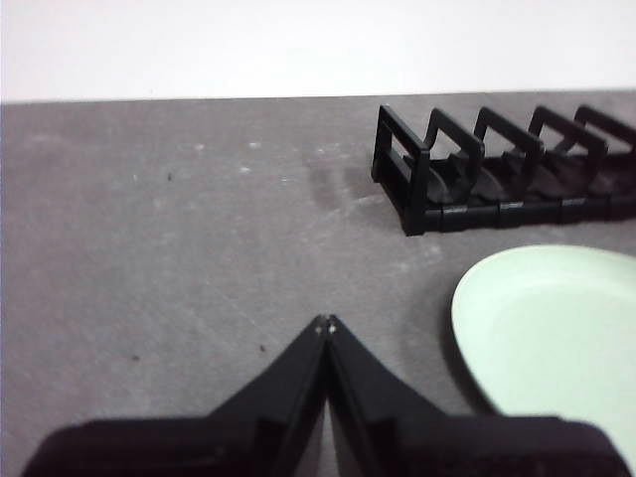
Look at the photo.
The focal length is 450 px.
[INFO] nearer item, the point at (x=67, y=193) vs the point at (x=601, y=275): the point at (x=601, y=275)
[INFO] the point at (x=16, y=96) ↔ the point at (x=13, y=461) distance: 59 centimeters
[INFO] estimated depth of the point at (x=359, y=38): 69 centimeters
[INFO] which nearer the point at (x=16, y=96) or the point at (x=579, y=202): the point at (x=579, y=202)
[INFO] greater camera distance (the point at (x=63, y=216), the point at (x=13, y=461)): the point at (x=63, y=216)
